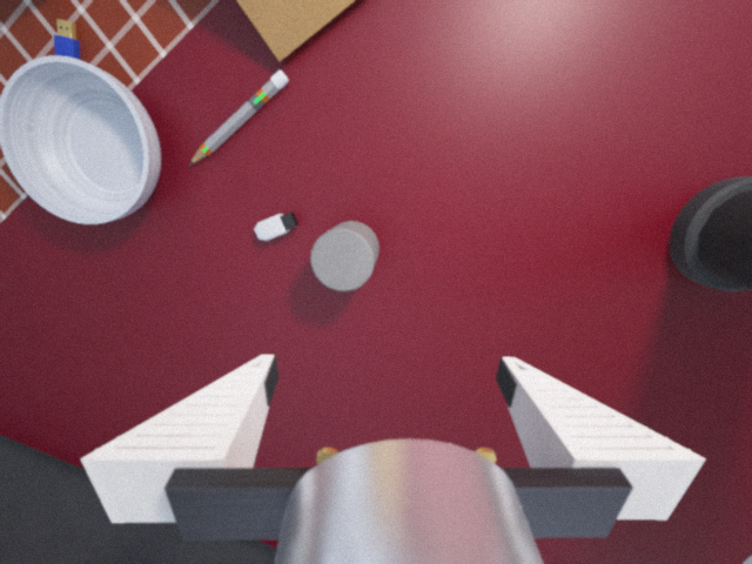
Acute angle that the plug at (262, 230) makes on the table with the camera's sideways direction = 21°
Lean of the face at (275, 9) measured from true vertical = 62°
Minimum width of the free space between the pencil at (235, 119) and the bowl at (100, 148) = 0.021 metres
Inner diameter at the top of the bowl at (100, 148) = 0.116 metres
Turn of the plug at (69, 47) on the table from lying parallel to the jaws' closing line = 79°
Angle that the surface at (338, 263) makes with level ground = 0°
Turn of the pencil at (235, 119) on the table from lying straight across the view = 37°
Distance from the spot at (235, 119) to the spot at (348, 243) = 0.144 metres
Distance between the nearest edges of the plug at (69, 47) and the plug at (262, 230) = 0.196 metres
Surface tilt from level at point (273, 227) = 0°
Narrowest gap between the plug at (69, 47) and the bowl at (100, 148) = 0.016 metres
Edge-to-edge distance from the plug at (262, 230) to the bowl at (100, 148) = 0.086 metres
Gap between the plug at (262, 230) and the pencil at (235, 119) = 0.070 metres
